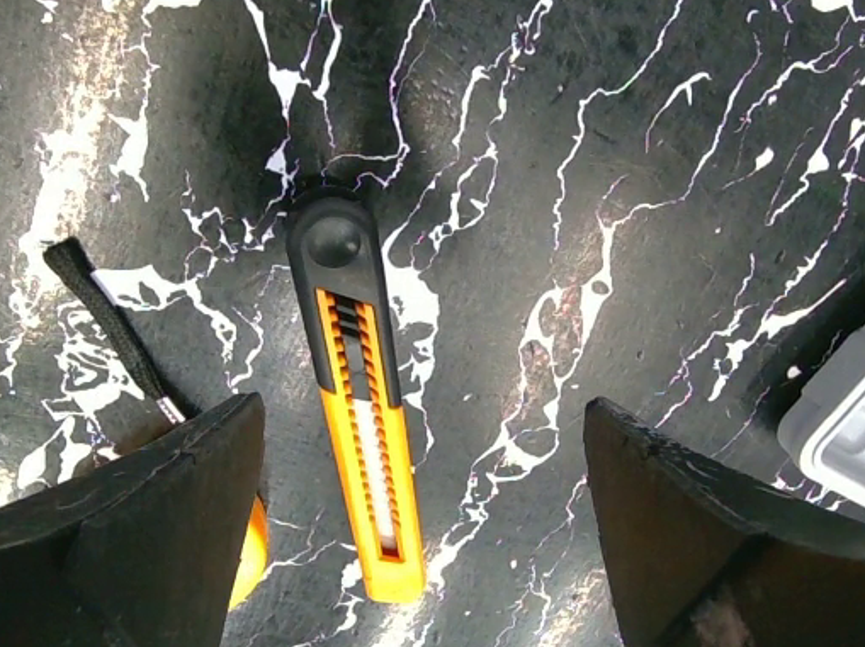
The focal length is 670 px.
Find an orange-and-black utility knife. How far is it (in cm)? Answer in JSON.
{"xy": [333, 248], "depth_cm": 17.5}
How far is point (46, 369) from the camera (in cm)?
18.9
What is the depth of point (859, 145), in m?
0.22
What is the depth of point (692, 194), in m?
0.21
